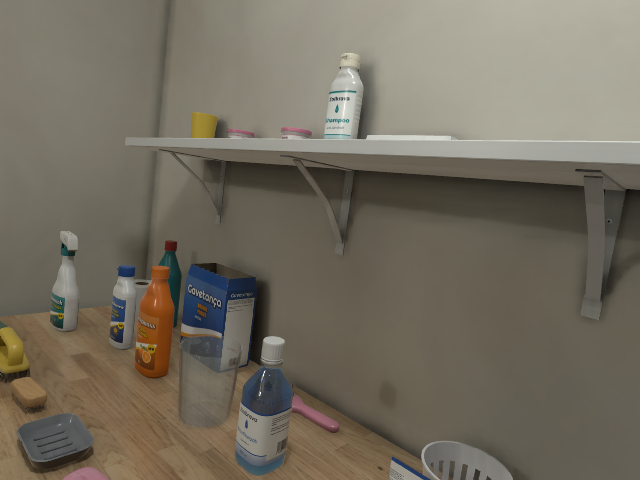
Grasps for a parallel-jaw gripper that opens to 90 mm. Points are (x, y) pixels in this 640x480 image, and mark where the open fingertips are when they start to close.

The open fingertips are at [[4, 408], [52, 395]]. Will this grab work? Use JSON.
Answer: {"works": true}

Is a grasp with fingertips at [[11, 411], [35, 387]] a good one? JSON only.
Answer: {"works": true}

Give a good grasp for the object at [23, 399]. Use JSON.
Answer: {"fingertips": [[5, 406], [48, 394]]}

